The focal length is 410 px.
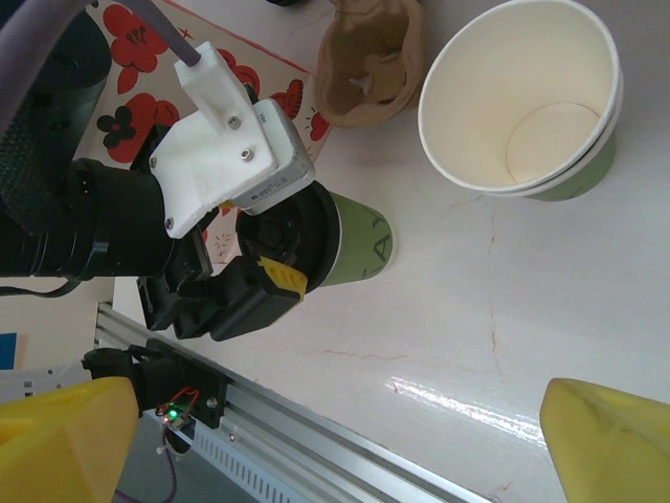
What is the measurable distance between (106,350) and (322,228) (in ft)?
1.247

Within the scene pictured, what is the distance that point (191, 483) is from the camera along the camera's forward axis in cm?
55.8

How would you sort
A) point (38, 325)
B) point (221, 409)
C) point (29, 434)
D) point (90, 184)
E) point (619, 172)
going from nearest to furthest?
point (29, 434), point (90, 184), point (619, 172), point (221, 409), point (38, 325)

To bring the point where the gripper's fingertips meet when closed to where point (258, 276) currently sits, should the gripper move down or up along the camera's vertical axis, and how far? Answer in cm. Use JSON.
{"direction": "up", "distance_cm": 2.1}

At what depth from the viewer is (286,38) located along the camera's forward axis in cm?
47.6

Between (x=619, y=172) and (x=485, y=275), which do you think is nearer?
(x=619, y=172)

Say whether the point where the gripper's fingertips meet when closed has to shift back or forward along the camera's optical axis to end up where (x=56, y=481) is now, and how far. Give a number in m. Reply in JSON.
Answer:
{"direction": "back", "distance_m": 0.024}

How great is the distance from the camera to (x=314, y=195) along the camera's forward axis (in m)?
0.285

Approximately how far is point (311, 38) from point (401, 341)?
1.100 ft

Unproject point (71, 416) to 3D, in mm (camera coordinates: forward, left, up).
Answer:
(74, 47, -30)

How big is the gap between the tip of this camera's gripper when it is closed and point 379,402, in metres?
0.298

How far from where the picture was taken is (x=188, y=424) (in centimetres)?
56.6

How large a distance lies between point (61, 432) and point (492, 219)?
0.989 ft

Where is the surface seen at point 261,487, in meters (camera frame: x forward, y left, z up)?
(0.467, 0.082, -0.270)

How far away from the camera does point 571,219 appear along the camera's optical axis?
0.279m

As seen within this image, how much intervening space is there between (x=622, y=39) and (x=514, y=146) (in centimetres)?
9.2

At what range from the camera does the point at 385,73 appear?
375mm

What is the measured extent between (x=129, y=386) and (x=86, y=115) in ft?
0.299

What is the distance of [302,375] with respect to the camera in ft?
1.425

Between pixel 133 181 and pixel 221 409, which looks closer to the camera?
pixel 133 181

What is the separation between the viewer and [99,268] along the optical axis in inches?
7.60

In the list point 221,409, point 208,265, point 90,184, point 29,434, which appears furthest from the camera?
point 221,409

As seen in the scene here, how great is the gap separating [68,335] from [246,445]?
0.467 m

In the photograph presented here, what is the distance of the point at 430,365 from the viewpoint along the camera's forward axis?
0.341 m

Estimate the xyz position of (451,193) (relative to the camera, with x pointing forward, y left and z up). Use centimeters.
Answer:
(33.7, -9.7, 4.8)

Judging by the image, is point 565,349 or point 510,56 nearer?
point 510,56

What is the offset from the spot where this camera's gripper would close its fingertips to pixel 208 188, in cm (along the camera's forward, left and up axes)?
(9.6, 5.9, 6.3)
